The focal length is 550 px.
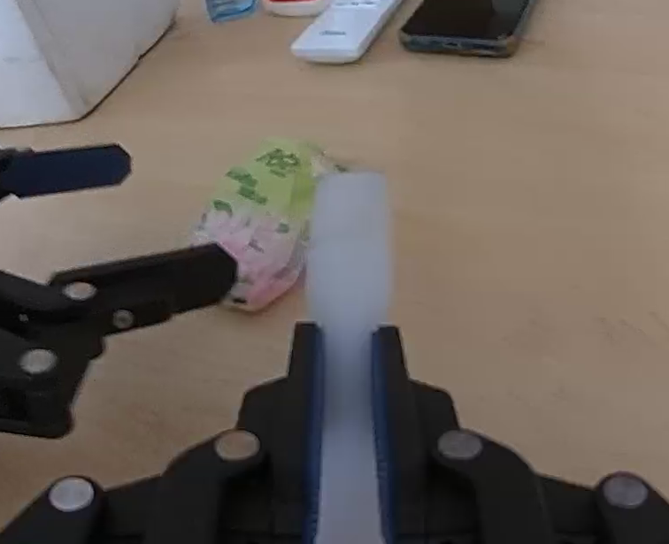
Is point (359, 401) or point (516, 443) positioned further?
point (516, 443)

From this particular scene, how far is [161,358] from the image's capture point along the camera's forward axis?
21.2cm

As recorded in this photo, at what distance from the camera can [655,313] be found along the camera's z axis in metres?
0.173

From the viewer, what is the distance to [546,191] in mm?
223

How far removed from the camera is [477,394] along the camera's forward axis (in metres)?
0.174

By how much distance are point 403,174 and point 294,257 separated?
0.237 feet

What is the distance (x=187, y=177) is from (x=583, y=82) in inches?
8.99

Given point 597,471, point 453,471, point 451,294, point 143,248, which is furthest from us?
point 143,248

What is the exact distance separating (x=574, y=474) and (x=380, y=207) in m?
0.102

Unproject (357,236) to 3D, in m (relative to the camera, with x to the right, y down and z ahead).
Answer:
(0.006, -0.009, 0.139)

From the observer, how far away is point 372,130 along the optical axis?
0.278m

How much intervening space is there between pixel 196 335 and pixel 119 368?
37mm

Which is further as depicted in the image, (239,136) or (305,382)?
(239,136)

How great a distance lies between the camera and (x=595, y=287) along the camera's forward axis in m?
0.187

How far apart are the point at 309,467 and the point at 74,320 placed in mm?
70

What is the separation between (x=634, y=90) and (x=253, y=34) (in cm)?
28.8

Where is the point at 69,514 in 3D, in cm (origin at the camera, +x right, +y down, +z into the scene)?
(-3.7, 3.6, 6.5)

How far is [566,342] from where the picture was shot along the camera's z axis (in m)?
0.177

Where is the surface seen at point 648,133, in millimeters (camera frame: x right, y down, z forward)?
(156, -65, 230)

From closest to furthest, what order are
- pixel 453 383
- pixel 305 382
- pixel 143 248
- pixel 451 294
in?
pixel 305 382
pixel 453 383
pixel 451 294
pixel 143 248

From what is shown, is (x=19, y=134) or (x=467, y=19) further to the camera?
(x=19, y=134)

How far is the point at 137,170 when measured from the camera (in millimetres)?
307

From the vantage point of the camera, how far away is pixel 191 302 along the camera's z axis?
0.491 feet
